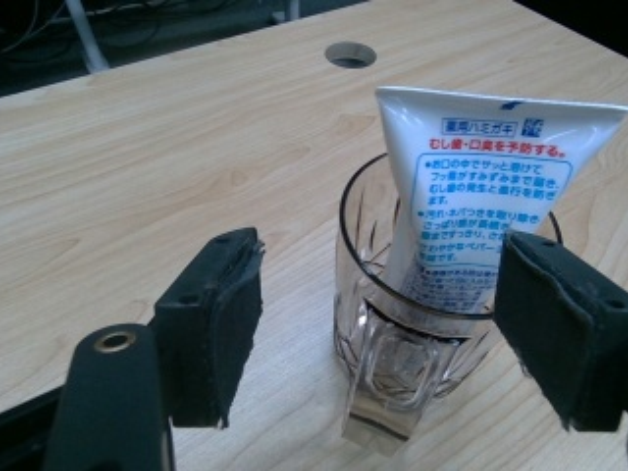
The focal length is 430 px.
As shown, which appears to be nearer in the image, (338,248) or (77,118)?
(338,248)

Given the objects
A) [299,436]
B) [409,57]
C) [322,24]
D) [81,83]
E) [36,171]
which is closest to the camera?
[299,436]

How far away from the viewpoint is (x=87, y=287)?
24.1cm

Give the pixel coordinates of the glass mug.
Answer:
(413, 344)

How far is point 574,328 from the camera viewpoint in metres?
0.069

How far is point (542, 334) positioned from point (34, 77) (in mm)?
1782

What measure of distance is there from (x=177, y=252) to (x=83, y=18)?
1417 millimetres

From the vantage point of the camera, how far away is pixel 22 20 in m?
1.541

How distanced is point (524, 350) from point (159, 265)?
212mm

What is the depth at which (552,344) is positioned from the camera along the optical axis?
0.076 metres

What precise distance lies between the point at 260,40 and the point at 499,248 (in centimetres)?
37.0

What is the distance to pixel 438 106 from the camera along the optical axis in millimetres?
100

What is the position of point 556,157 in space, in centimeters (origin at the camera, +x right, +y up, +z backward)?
(6.1, 2.0, -10.3)

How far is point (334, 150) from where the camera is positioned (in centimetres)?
31.9

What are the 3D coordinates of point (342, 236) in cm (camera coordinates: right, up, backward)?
(0.9, 0.0, -13.9)

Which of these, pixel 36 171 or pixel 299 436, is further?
pixel 36 171

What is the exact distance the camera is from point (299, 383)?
0.689 feet

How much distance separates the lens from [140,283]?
0.800 ft
